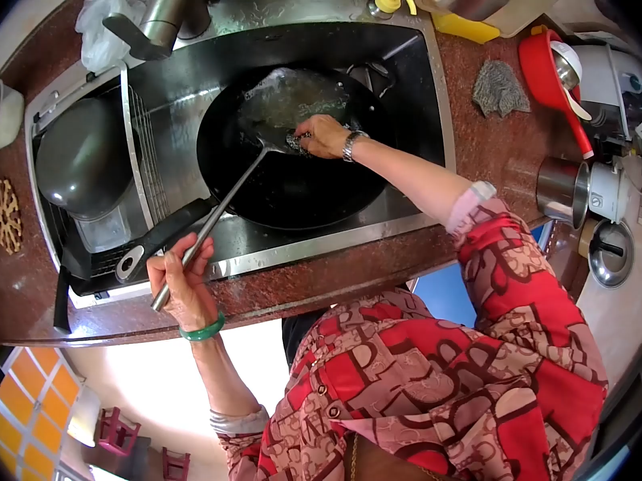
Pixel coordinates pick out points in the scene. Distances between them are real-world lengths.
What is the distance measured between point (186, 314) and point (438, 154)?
426mm

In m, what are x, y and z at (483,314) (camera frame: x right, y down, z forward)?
(0.147, 0.066, 0.180)

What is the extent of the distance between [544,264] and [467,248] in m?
0.095

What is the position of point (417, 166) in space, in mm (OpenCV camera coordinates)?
(121, -91, 283)

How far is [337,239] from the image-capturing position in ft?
1.137

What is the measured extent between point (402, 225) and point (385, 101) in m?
0.228

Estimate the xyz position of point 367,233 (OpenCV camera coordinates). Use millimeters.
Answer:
(66, -10, 353)

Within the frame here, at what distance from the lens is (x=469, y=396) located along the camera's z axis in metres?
0.116

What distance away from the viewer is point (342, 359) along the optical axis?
23.4 centimetres

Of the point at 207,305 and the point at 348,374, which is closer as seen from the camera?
the point at 348,374

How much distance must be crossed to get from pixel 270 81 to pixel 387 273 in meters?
0.409

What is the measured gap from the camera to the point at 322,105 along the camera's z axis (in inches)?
17.01

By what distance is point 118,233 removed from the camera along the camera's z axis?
0.286 m

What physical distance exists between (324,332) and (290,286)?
9.5 cm

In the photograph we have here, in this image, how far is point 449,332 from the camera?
173 millimetres

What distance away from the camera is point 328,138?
336 mm

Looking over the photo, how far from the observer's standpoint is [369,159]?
31.9cm

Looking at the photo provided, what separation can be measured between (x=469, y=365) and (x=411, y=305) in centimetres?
28.0

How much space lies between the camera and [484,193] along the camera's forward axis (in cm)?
22.6
